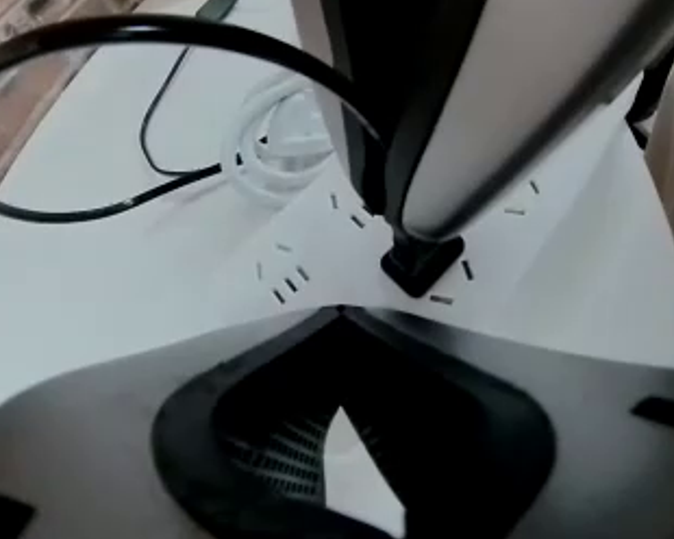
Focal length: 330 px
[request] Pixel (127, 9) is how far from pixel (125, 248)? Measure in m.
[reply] Around 0.502m, point to point.
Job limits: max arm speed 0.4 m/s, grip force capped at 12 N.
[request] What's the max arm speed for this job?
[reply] The max arm speed is 0.4 m/s.
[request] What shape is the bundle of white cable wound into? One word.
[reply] Coil
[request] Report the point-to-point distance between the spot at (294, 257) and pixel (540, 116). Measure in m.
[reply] They're about 0.106m apart.
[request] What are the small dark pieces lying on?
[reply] They're scattered on a plain white surface.
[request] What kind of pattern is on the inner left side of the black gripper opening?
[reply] It has rows of small ridges or slots in a grid-like pattern.
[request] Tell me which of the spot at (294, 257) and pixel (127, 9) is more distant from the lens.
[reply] I think pixel (127, 9).
